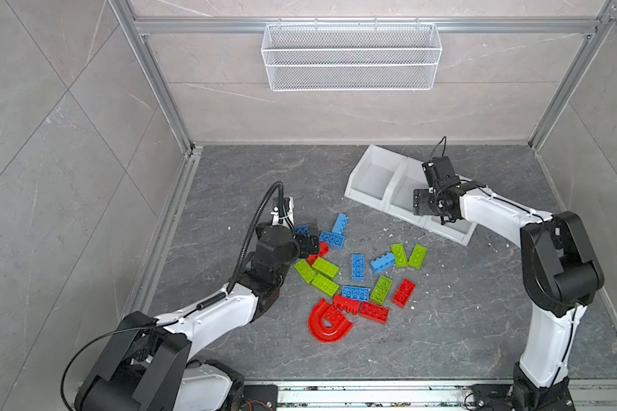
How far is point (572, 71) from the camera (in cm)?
104.0
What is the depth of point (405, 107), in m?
1.159
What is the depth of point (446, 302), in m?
0.892
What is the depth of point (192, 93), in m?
1.115
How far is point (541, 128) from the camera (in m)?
1.206
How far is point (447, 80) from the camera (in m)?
1.087
